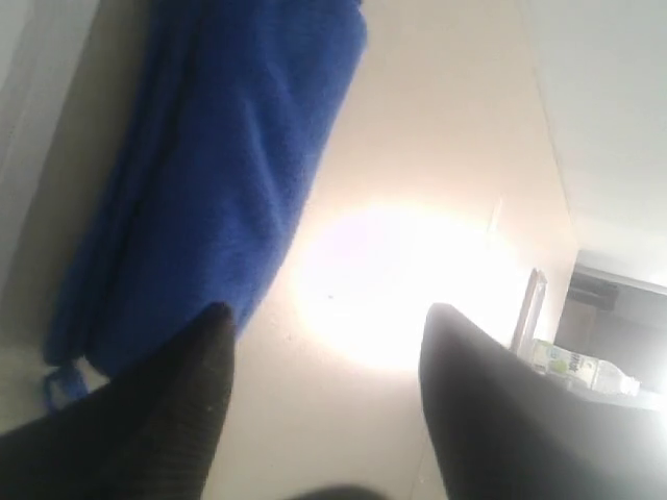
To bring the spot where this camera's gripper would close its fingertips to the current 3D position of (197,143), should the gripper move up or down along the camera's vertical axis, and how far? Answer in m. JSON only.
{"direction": "up", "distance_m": 0.056}

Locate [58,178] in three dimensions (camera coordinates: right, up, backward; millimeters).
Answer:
(-75, 13, -142)

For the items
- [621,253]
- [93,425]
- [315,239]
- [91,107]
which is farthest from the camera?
[621,253]

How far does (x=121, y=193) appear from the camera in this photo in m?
0.152

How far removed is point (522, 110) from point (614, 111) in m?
0.142

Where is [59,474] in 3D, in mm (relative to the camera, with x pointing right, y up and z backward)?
(-27, -24, -51)

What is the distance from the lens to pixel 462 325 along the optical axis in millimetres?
103

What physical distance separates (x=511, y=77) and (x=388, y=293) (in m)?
0.274

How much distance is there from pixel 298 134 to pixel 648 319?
6.303 feet

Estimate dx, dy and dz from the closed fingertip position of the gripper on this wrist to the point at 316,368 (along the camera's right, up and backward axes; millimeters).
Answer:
(-11, -50, -178)

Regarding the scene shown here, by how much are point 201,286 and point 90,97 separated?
0.061m

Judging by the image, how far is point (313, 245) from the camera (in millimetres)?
264

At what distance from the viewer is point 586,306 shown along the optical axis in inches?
68.22

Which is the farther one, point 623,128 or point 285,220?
point 623,128

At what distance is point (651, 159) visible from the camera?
0.724 meters

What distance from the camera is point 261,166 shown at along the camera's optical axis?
15.7 centimetres

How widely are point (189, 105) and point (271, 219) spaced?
0.137 feet

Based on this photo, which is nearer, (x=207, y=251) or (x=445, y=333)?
(x=445, y=333)

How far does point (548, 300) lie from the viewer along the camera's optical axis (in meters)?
1.189

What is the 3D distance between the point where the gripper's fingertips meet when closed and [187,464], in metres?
0.045

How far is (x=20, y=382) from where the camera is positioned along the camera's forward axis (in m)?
0.147

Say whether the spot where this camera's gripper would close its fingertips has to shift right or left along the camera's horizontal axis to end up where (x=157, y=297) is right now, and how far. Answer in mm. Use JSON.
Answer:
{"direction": "left", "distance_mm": 50}

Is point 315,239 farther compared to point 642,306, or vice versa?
point 642,306

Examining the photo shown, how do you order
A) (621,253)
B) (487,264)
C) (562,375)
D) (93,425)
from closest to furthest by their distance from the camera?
(93,425) < (487,264) < (562,375) < (621,253)

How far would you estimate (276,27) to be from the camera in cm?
15.4

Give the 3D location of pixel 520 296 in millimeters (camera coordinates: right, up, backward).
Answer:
(312, -115, -851)

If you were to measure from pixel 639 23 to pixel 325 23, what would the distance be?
16.71 inches
